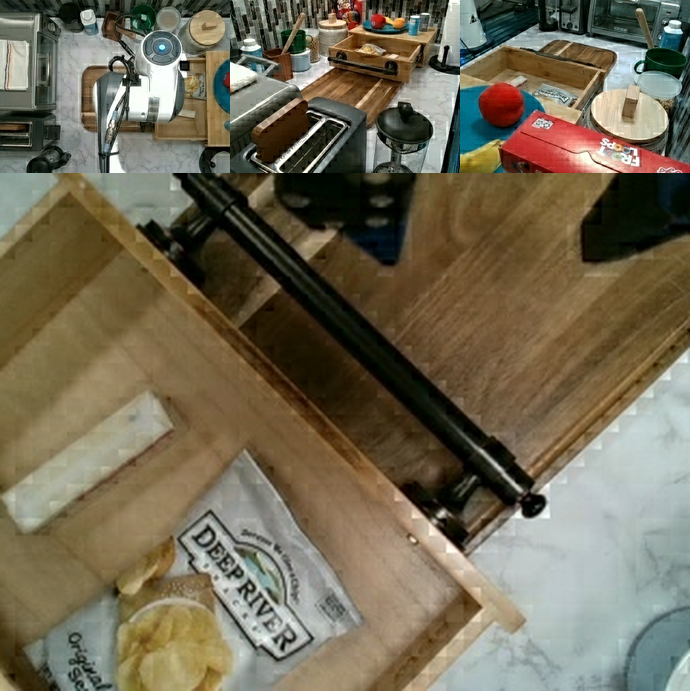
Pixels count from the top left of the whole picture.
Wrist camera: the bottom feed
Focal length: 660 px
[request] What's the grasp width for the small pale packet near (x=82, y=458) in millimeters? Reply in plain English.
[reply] The real width of the small pale packet near (x=82, y=458) is roughly 30 mm.
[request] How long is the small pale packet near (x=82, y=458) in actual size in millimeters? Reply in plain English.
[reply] Measured end to end, the small pale packet near (x=82, y=458) is approximately 117 mm.
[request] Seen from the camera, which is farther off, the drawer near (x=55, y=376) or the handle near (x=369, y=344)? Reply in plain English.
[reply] Ranking the drawer near (x=55, y=376) and the handle near (x=369, y=344) by depth, the farther comes out as the drawer.
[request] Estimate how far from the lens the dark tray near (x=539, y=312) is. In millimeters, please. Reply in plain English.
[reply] Looking through the camera, the dark tray near (x=539, y=312) is about 453 mm away.
